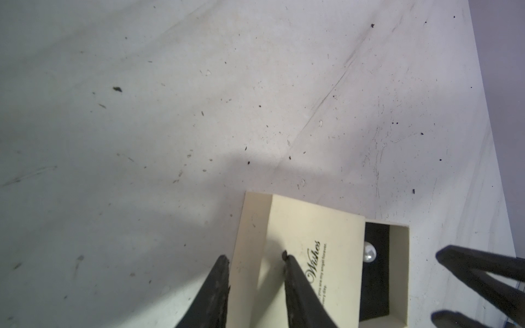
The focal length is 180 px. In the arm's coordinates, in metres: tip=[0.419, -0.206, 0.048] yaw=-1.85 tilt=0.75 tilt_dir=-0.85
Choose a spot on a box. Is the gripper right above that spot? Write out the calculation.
Box: pixel (320, 234)
Going straight down, the gripper lands at: (258, 265)
Error right in the picture ≈ 0.038 m
Error up in the picture ≈ 0.013 m
Picture right, in the arm's axes = (cos(yaw), sin(yaw)) = (cos(-1.85), sin(-1.85)) = (-0.276, -0.961)
Picture up, in the arm's axes = (-sin(yaw), cos(yaw)) = (0.961, -0.276)
Move = error right * picture right + error up * picture up = 0.038 * (-0.276, -0.961) + 0.013 * (0.961, -0.276) = (0.002, -0.040) m
New position = tip + move = (0.419, -0.206) + (0.002, -0.040) = (0.421, -0.246) m
Length of the move = sqrt(0.002^2 + (-0.040)^2) = 0.040 m
Lined up (within 0.02 m)? 0.040 >= 0.02, so no
